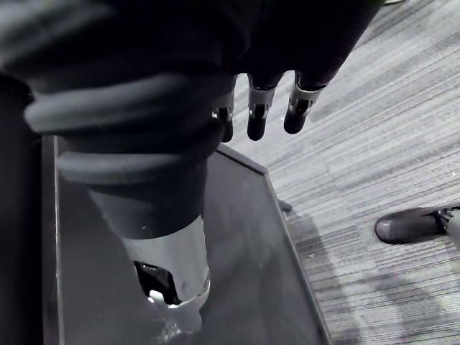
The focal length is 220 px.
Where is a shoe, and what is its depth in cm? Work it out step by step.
Pixel: (419, 224)
Opposite edges: (415, 208), (419, 240)
Apparent size = √((419 − 415)² + (240 − 208)²) = 32 px
Real size ≈ 7.1 cm
Depth = focal length × real size / apparent size = 220 × 7.1 / 32 = 48.8 cm
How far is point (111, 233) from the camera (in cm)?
13.4
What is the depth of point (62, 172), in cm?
5.2
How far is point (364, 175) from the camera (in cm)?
54.6
